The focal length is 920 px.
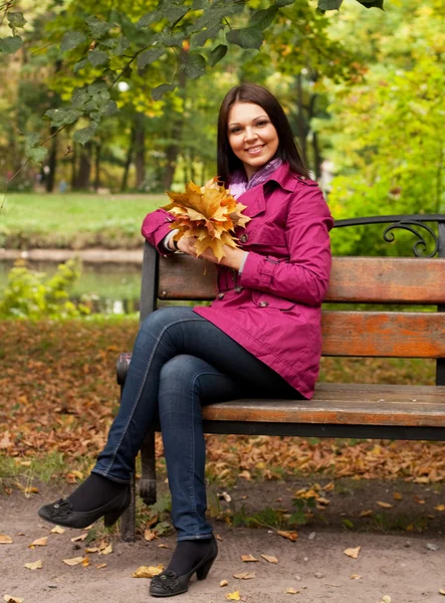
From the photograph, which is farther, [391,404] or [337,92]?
[337,92]

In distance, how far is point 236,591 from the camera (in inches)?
121

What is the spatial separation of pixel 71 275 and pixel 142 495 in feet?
30.0

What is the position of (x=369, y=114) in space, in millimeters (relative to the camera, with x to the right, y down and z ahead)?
(2767, -3535, 17406)

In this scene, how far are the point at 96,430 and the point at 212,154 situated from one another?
90.9 feet

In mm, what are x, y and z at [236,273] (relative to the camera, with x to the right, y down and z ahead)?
(54, -106, 3553)

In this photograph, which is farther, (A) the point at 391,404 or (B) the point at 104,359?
(B) the point at 104,359

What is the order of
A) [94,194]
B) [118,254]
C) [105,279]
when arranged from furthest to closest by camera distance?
[94,194] → [118,254] → [105,279]

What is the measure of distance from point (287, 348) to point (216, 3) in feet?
4.37

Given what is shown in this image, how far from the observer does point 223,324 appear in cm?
335

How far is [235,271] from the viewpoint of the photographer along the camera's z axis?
3.55 meters

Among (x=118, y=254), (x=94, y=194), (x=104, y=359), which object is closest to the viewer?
(x=104, y=359)

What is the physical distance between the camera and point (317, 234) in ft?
11.3

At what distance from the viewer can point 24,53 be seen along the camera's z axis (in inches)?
1284

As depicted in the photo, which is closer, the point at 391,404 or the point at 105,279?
the point at 391,404

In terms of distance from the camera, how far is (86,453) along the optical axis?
4.94m

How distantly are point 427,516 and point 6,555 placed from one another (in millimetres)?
1852

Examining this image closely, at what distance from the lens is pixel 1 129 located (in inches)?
1280

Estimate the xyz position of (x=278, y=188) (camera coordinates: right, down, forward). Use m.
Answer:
(0.22, -0.44, 3.60)

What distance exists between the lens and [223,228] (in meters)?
3.32

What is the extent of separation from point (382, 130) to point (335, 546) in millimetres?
8388

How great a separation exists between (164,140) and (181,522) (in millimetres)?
29919

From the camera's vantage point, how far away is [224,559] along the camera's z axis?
3.41 m
